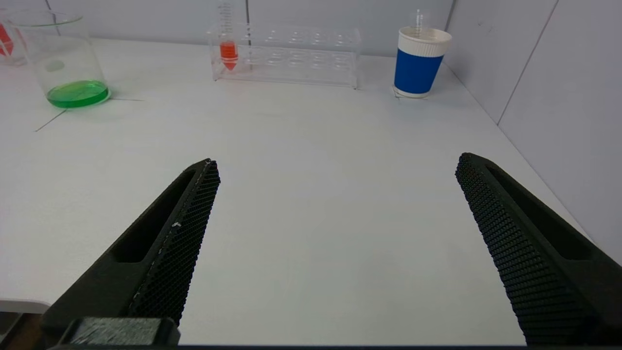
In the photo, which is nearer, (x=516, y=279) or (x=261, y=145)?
(x=516, y=279)

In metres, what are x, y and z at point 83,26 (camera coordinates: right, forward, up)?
(-0.290, 0.396, 0.192)

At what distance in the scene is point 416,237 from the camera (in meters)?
0.280

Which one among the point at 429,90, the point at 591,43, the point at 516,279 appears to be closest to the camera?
the point at 516,279

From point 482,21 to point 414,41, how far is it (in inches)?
6.06

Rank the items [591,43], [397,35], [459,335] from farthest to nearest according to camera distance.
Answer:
[397,35] > [591,43] > [459,335]

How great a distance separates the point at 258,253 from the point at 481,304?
0.570 ft

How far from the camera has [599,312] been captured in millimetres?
63

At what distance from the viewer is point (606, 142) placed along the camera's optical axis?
283 mm

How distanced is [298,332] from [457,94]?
1.546 feet

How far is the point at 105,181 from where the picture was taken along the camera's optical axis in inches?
12.42

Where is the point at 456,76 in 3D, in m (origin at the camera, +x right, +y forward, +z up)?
(0.266, 0.588, 0.192)

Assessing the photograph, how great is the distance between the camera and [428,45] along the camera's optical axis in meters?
0.440

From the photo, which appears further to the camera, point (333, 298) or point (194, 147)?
point (194, 147)

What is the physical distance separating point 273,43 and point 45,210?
1.689 feet

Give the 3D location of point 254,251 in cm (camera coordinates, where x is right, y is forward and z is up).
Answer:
(-4.8, 25.8, -5.9)

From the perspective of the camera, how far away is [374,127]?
427 millimetres

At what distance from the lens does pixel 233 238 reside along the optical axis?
10.52 inches

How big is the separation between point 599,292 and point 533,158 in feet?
1.221

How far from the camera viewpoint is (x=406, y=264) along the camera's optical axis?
257 millimetres

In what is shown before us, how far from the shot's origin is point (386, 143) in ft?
1.298

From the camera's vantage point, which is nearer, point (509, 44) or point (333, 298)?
point (333, 298)

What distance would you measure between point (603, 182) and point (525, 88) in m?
0.160
